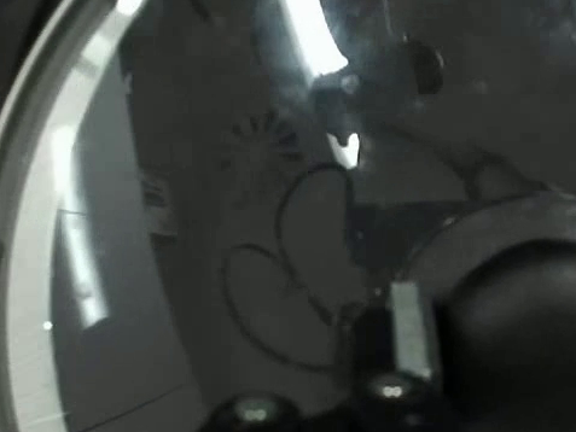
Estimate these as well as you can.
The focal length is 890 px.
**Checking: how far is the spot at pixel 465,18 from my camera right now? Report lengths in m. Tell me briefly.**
Estimated at 0.205 metres.

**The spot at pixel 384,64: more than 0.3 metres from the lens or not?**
no

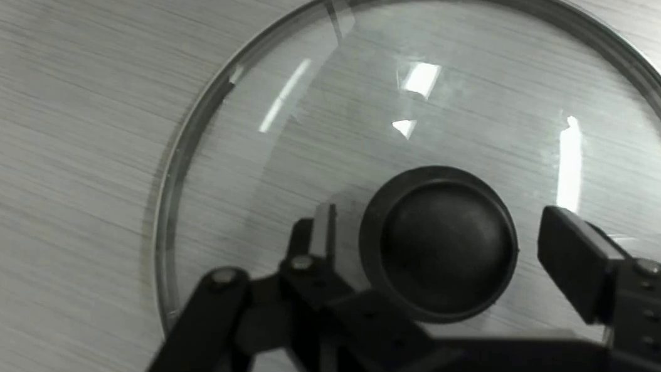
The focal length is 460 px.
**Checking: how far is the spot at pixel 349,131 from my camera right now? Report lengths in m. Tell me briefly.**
Estimated at 0.225 metres.

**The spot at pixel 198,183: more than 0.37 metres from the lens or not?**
no

